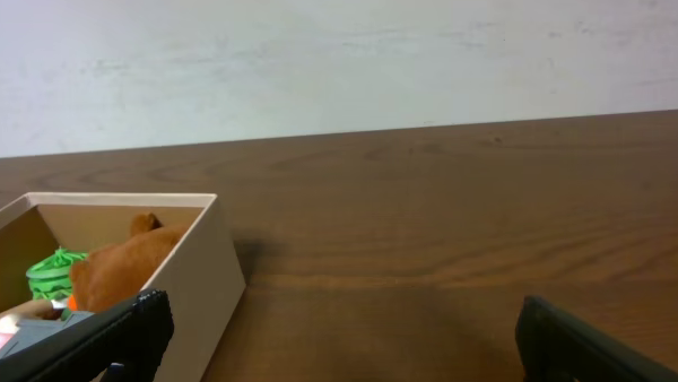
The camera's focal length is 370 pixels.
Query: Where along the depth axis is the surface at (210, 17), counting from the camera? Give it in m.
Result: Approximately 0.528m.
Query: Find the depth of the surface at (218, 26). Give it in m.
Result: 0.535m from the camera.
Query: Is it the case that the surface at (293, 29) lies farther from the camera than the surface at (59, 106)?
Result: nope
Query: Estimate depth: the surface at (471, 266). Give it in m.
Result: Looks like 0.331m.
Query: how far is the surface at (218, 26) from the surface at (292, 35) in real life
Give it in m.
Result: ~0.109m
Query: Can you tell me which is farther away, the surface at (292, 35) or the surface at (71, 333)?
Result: The surface at (292, 35), by depth.
